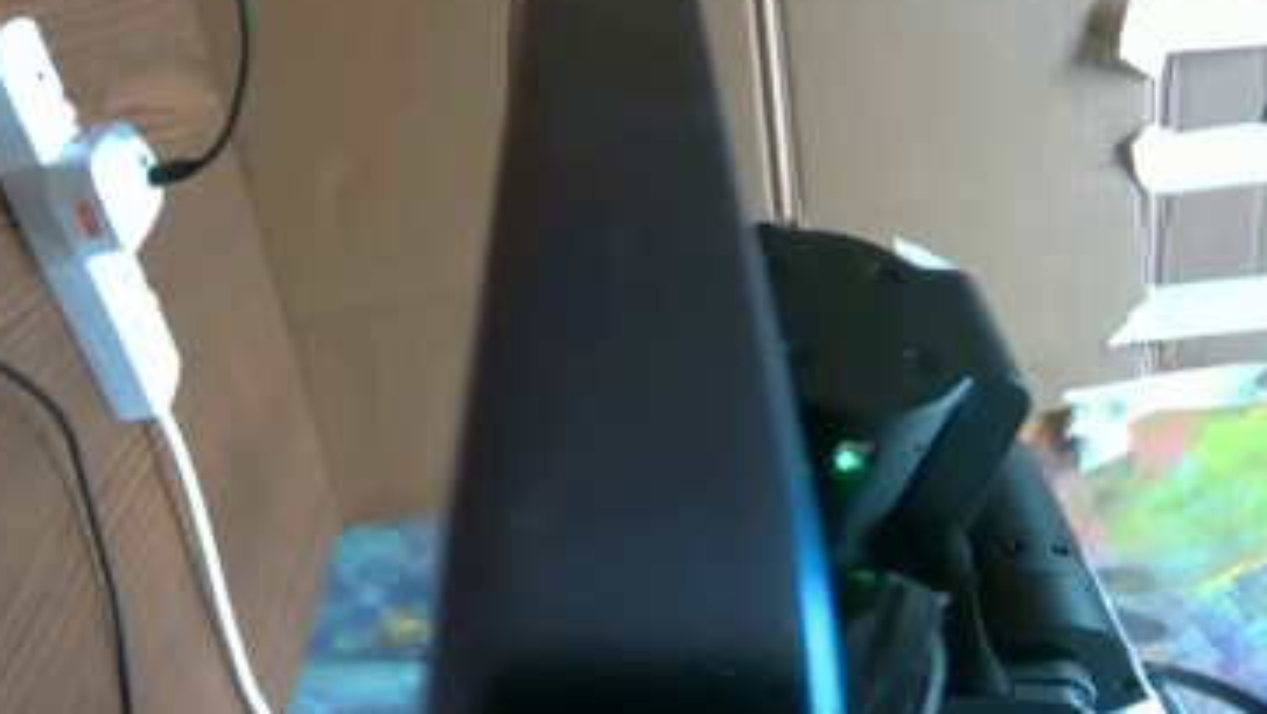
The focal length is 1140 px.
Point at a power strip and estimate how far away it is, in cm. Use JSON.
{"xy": [71, 173], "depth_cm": 51.8}
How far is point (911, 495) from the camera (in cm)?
24.9
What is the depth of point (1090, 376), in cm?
104.5
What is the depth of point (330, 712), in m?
1.20
